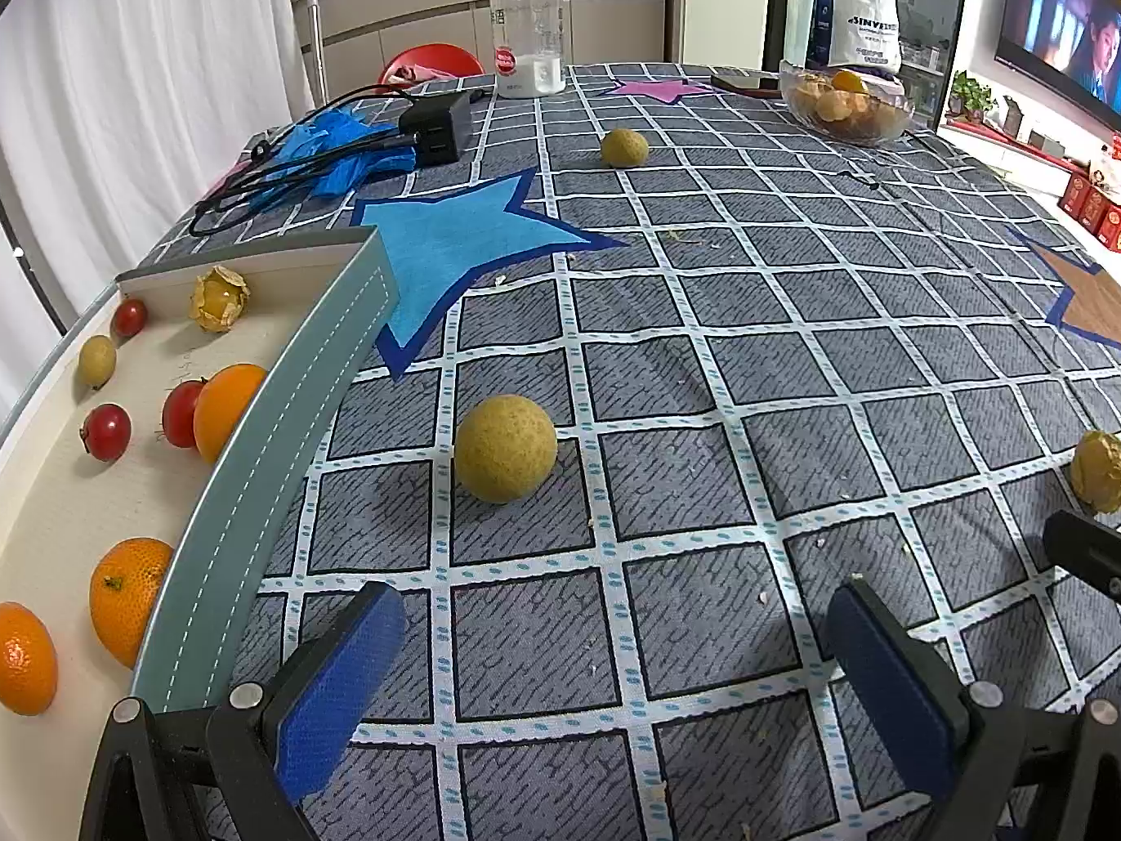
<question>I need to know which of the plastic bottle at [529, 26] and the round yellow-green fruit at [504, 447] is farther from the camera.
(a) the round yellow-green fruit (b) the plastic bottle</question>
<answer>b</answer>
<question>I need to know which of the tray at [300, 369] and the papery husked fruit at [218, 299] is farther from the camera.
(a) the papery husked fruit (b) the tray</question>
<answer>a</answer>
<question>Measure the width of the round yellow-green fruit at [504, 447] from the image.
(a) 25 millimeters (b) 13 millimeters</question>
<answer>a</answer>
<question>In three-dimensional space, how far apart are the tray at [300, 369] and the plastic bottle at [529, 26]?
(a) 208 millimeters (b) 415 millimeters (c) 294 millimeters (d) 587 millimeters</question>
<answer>b</answer>
